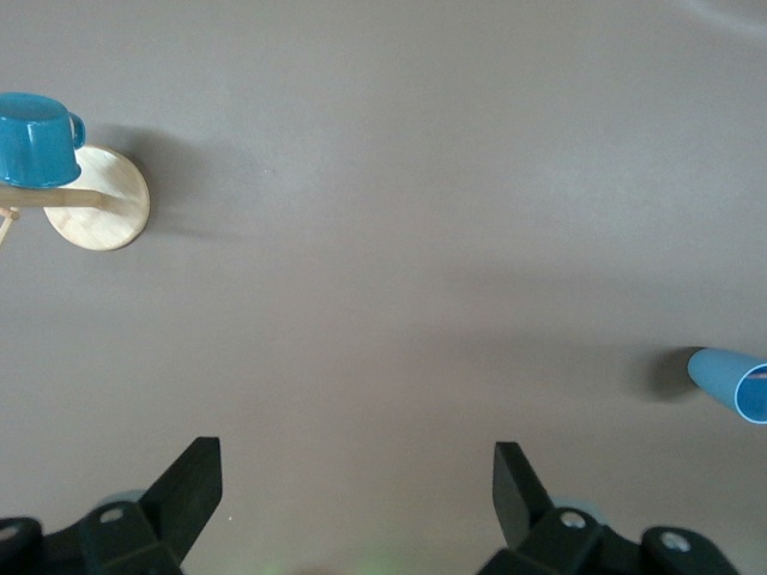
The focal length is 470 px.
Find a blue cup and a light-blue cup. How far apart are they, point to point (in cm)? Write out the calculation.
Blue cup: pixel (41, 134), depth: about 42.8 cm
Light-blue cup: pixel (734, 377), depth: about 56.4 cm
Offset across the image: about 78.8 cm
Depth offset = 56.4 - 42.8 = 13.6 cm
Distance = sqrt(offset across the image^2 + depth offset^2) = sqrt(78.8^2 + 13.6^2) = 80.0 cm
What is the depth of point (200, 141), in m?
0.579
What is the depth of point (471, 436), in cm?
66.6
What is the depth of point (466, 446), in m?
0.669
